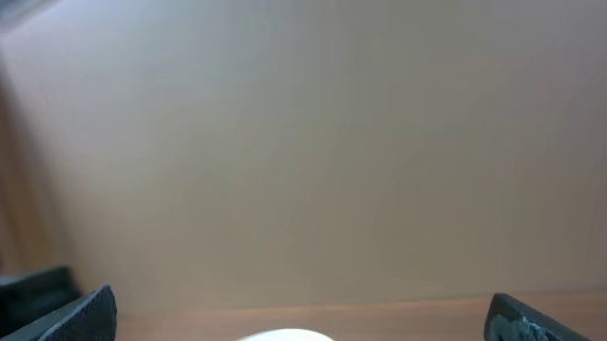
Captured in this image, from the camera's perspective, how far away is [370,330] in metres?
0.59

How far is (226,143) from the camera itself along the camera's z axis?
73.8 cm

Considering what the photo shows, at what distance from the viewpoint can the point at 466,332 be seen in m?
0.53

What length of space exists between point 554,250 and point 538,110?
205mm

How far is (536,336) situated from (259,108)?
0.65 meters

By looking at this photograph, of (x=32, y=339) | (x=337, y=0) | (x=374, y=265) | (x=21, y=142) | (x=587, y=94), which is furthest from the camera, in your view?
(x=21, y=142)

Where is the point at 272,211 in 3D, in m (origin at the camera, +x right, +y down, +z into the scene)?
(-0.058, 0.077, 0.729)

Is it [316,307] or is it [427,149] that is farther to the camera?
[316,307]

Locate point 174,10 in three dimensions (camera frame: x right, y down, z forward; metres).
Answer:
(-0.245, -0.305, 0.724)

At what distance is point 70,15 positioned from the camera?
2.738 feet

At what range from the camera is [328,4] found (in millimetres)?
608

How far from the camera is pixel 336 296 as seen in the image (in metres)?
0.71

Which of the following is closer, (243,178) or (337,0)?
(337,0)

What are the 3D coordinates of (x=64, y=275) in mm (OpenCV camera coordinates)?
(-274, 120, 436)

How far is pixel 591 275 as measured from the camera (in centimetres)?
54.2

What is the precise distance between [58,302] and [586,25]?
2.342ft

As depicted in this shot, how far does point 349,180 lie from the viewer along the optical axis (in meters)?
0.66

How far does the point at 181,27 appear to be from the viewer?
2.383ft

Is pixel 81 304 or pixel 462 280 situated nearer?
pixel 81 304

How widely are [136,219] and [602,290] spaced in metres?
0.88

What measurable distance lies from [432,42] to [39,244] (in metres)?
1.02

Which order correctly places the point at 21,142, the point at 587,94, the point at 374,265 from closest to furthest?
the point at 587,94
the point at 374,265
the point at 21,142

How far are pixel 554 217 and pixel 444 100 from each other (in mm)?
229
